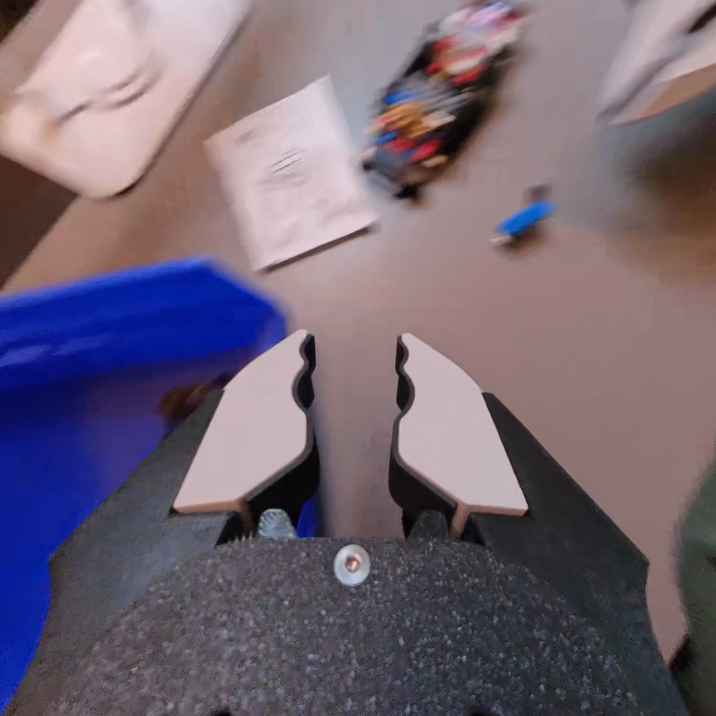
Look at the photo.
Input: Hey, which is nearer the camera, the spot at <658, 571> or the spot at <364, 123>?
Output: the spot at <658, 571>
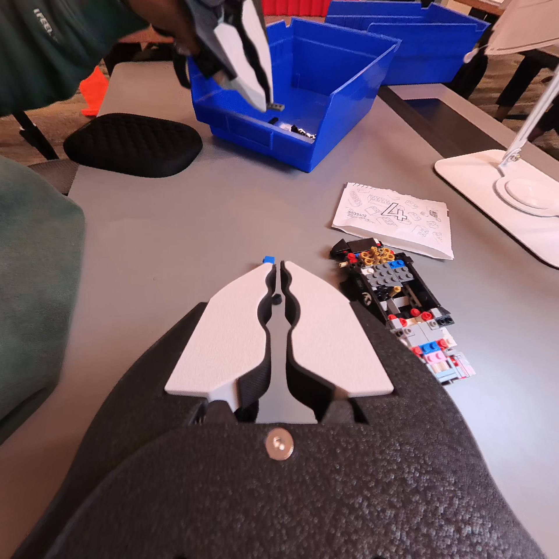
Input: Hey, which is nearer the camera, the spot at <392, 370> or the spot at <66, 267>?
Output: the spot at <392, 370>
